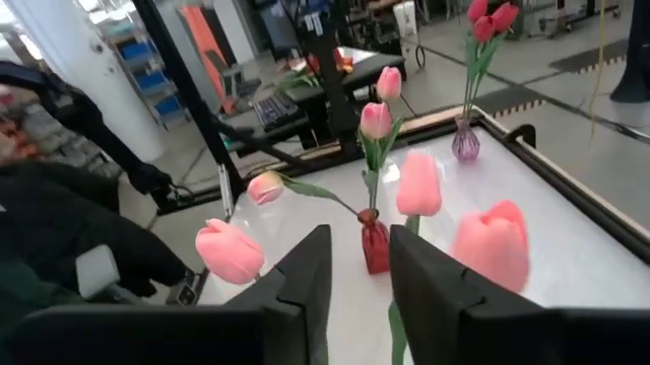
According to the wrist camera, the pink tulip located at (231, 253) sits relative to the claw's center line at six centimetres down.
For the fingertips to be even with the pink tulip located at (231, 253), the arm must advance eight centimetres.
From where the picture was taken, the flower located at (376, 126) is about thirty-seven centimetres away.
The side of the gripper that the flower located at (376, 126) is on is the right.
